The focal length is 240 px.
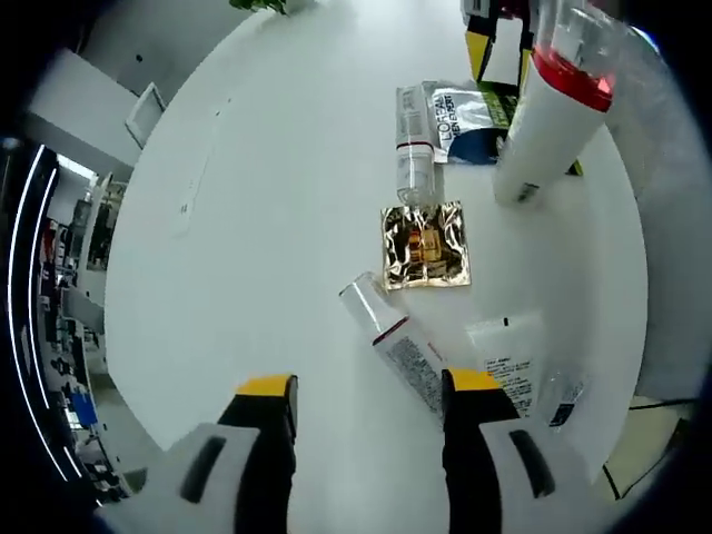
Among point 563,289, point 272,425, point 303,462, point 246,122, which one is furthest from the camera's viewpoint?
point 246,122

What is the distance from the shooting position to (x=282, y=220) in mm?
213

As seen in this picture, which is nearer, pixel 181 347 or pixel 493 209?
pixel 493 209

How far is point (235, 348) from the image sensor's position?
0.205 metres

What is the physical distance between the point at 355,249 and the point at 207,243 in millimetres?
192

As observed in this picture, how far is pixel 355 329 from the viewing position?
0.574 feet

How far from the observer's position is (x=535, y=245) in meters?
0.146

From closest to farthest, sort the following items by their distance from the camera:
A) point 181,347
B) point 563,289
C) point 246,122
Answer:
point 563,289 → point 181,347 → point 246,122

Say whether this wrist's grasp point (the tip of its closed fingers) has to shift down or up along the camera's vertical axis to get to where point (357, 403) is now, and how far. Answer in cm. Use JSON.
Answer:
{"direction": "down", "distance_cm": 5.7}

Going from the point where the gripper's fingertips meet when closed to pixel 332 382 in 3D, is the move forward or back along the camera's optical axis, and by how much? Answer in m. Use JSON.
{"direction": "forward", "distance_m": 0.048}

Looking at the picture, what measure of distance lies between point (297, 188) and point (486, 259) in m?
0.179

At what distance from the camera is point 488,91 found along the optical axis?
168 millimetres

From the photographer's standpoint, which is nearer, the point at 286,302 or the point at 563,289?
the point at 563,289

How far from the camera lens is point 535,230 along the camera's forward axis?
147 mm

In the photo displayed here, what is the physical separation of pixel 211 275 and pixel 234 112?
279 millimetres

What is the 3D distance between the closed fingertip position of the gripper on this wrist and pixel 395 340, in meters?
0.027

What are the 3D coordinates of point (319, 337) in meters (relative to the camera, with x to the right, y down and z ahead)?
(-0.033, 0.057, 0.182)

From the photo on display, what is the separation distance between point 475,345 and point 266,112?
1.197 feet

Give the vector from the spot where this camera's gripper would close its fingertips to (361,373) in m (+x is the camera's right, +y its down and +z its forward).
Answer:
(0.002, 0.031, 0.044)

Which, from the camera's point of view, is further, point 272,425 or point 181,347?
point 181,347

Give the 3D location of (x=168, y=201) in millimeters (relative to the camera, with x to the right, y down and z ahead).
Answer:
(-341, -115, 302)

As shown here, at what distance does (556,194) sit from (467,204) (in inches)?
3.54

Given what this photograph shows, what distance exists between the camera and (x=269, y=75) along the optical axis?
0.292m

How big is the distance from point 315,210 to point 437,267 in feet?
0.379

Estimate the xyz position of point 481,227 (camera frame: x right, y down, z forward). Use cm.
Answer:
(9.1, -3.0, 16.1)

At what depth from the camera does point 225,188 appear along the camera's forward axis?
250 millimetres

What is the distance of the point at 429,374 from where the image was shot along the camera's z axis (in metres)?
0.127
